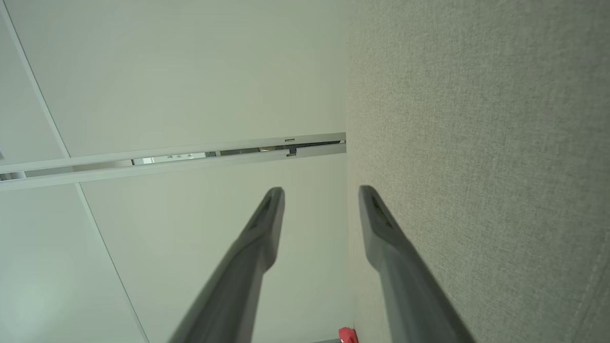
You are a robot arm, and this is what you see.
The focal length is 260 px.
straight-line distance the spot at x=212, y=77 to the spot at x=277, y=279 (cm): 84.5
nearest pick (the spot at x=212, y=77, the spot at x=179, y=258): spot at x=212, y=77
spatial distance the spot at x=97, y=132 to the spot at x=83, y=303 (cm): 74.8
